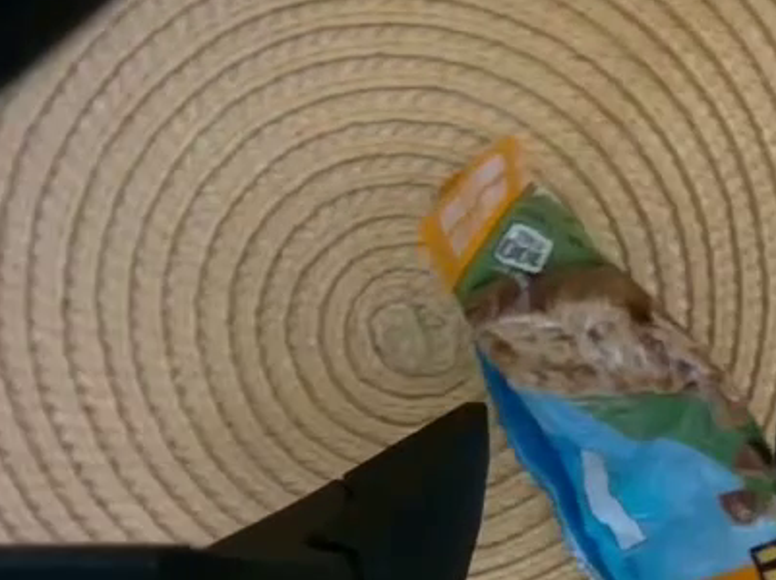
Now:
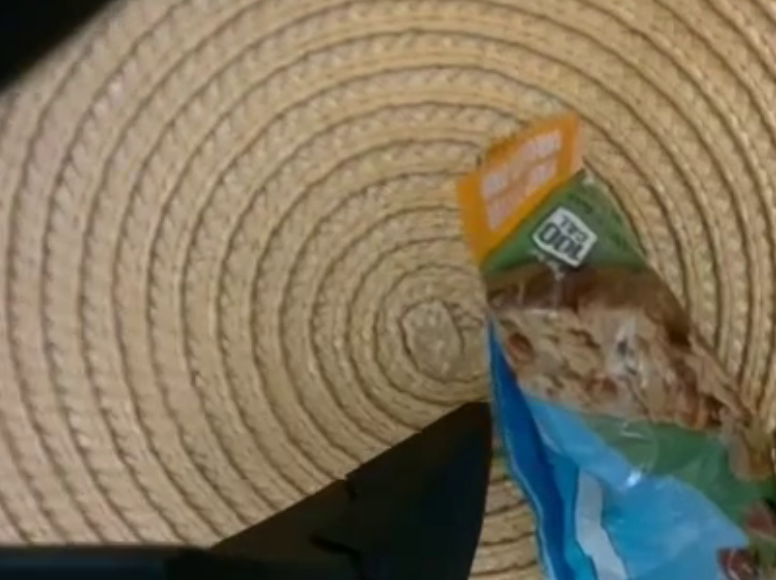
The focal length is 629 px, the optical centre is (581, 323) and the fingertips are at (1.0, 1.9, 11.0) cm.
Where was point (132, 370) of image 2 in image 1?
[115, 369]
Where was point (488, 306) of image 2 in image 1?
[462, 315]
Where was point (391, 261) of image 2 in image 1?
[360, 266]
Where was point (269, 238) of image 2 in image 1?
[246, 245]
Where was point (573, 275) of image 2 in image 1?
[537, 281]
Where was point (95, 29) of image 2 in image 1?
[80, 51]
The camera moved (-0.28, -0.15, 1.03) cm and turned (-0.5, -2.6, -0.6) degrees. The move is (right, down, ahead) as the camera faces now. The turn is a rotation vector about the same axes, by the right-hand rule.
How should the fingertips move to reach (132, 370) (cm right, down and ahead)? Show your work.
Match in image 1: (115, 369)
Lens distortion: small
With the camera's turn undone = (115, 369) rotated by (0.5, 2.6, 0.6) degrees = (158, 358)
Shift in x = 158 - 132 = 26 px
Pixels from centre = 158 - 581 = -423 px
Depth = (focal length · move right - pixels from centre · move ahead) / shift = (629 · (-0.28) - (-423) · 1.03) / 26 = (-176.12 - (-435.69)) / 26 = 259.57 / 26 = 10.0 cm
Right of the camera = (x - centre x) · depth / focal length = (132 - 581) · 10.0 / 629 = -7.1 cm
Down from the camera = (y - centre y) · depth / focal length = (370 - 323) · 10.0 / 629 = 0.7 cm
From the fingertips = (right, down, depth) - fingertips = (-7.1, 0.7, 10.0) - (1.0, 1.9, 11.0) = (-8.1, -1.2, -1.0) cm
Would closing now pinch that exact spot? no
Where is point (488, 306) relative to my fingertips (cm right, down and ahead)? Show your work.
Match in image 1: (462, 315)
Lens distortion: small
With the camera's turn undone = (462, 315) rotated by (0.5, 2.6, 0.6) degrees = (491, 309)
Shift in x = 491 - 488 = 3 px, too small to triangulate
Depth ≈ 9.5 cm
Right of the camera = (x - centre x) · depth / focal length = (488 - 581) · 9.5 / 629 = -1.4 cm
Down from the camera = (y - centre y) · depth / focal length = (306 - 323) · 9.5 / 629 = -0.3 cm
From the fingertips = (right, down, depth) - fingertips = (-1.4, -0.3, 9.5) - (1.0, 1.9, 11.0) = (-2.4, -2.2, -1.5) cm
Would closing now pinch that exact spot? no
